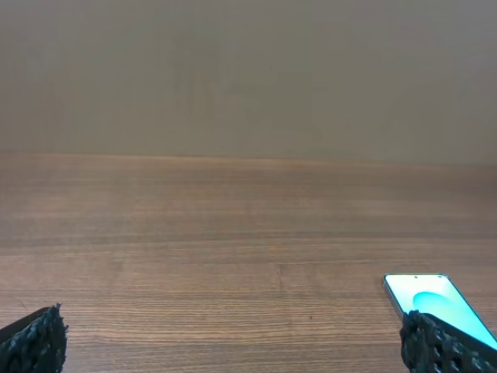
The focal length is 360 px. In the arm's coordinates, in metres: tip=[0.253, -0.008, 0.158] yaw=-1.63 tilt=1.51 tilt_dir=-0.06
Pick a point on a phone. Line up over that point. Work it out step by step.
Phone: pixel (425, 293)
Going straight down, the gripper lands: below the picture
Offset right in the picture: about 0.188 m
Offset up in the picture: about 0.197 m
Picture right, in the arm's axes = (cos(yaw), sin(yaw)) = (cos(-1.63), sin(-1.63)) = (-0.059, -0.998)
Picture up, in the arm's axes = (-sin(yaw), cos(yaw)) = (0.998, -0.059)
Move = offset right * picture right + offset up * picture up = 0.188 * (-0.059, -0.998) + 0.197 * (0.998, -0.059) = (0.186, -0.199) m
Target = tip + move = (0.253, -0.008) + (0.186, -0.199) = (0.439, -0.207) m
Distance to move = sqrt(0.186^2 + (-0.199)^2) = 0.272 m
Lined up already (within 0.02 m)? 0.272 >= 0.02, so no
